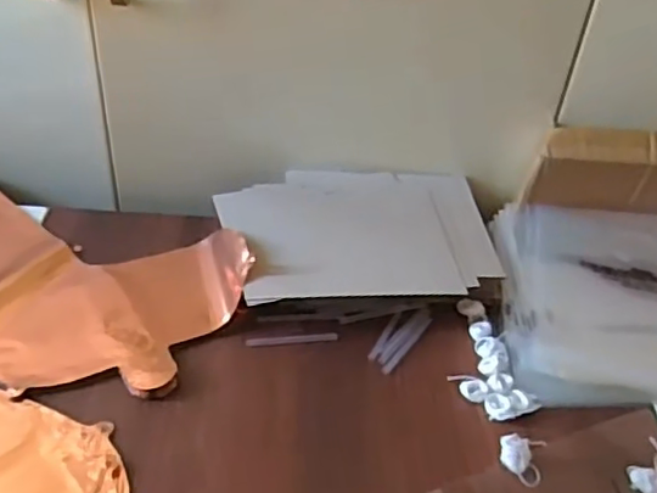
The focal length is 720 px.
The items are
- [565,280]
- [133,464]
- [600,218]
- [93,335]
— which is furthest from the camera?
[600,218]

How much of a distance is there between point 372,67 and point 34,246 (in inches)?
15.31

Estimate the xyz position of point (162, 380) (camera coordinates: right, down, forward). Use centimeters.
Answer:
(-13.3, 10.7, 56.6)

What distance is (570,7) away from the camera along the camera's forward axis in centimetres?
72.1

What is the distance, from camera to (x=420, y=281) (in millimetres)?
651

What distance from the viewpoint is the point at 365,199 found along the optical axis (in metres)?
0.742

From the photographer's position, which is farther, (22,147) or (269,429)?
(22,147)

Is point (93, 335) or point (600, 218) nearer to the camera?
point (93, 335)

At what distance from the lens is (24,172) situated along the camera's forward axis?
107.7cm

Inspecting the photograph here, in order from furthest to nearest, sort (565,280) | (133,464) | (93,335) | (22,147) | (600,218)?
1. (22,147)
2. (600,218)
3. (565,280)
4. (93,335)
5. (133,464)

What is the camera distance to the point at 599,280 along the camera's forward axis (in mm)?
679

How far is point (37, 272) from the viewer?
0.659m

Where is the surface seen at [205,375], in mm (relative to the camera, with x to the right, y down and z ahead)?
(-101, 105, 579)

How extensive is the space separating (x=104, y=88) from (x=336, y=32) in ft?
0.798

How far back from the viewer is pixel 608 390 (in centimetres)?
59.8

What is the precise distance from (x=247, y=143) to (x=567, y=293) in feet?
1.132

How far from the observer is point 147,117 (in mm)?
715

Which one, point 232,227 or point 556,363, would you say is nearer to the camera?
point 556,363

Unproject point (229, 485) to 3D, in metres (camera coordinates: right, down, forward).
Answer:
(-0.071, 0.169, 0.504)

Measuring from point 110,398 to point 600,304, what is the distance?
17.08 inches

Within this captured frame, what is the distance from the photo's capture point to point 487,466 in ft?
1.765

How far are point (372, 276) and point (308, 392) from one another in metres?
0.133

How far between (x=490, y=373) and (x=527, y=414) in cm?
4.5
